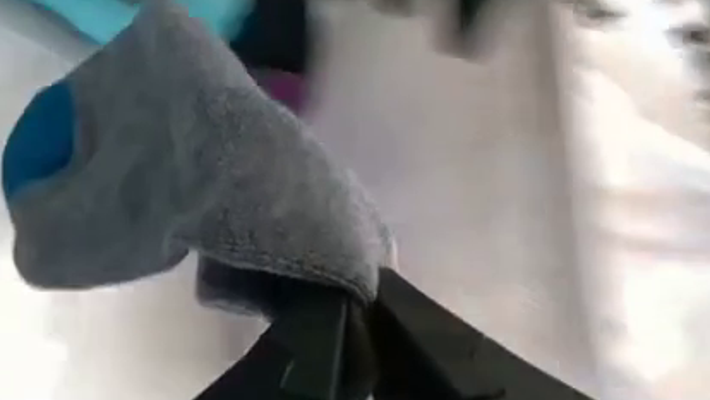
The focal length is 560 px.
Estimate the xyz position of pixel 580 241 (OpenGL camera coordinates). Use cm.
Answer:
(8.5, -1.6, -22.1)

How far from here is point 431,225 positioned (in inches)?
11.07

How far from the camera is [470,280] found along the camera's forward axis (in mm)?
251

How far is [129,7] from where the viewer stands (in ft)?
0.973

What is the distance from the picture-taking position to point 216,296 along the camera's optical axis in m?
0.112

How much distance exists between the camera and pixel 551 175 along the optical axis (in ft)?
0.797

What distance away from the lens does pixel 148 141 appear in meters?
0.123

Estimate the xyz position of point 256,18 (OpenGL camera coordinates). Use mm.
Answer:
(-68, 124, -376)

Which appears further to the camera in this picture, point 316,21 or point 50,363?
point 316,21

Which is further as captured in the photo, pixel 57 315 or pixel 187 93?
pixel 57 315

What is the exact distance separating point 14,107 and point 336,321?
0.259 m

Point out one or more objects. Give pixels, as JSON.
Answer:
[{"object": "grey sock", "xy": [199, 170]}]

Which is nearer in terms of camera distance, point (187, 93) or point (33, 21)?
point (187, 93)

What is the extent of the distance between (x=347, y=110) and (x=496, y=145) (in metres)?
0.123

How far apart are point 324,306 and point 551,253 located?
0.540 ft

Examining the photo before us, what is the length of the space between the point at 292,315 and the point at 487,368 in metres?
0.028

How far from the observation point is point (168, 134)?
121 mm

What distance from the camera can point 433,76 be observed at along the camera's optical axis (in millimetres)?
322
